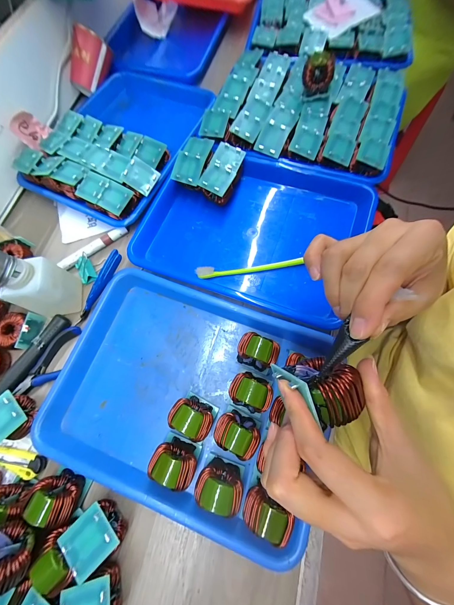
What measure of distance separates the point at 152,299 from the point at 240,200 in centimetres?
22.4

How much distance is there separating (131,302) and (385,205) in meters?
0.732

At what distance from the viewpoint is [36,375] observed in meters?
0.315

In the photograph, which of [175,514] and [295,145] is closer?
[175,514]

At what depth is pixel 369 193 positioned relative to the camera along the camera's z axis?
0.366 m

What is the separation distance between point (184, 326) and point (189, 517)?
0.212 metres

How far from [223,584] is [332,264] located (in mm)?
348

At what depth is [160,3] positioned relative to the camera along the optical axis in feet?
1.984

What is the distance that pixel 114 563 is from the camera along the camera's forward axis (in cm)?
24.8

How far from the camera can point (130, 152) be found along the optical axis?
396 mm

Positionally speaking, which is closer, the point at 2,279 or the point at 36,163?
the point at 2,279

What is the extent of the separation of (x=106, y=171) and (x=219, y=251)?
231 mm

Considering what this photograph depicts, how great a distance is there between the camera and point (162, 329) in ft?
1.086

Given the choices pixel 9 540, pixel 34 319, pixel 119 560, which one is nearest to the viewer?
pixel 9 540

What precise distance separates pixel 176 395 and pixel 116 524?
0.141 meters

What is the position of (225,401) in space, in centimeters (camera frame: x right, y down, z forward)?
(-0.2, 12.8, 29.9)

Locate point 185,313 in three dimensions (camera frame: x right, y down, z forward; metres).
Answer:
(-0.060, 0.016, 0.335)

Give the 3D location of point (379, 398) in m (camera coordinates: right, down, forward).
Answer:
(0.093, 0.059, 0.141)

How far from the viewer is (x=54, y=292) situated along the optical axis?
1.004 ft

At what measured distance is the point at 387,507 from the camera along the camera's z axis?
108 millimetres

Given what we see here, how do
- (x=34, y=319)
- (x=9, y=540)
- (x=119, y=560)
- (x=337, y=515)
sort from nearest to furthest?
(x=337, y=515), (x=9, y=540), (x=119, y=560), (x=34, y=319)

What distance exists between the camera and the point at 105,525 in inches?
8.98
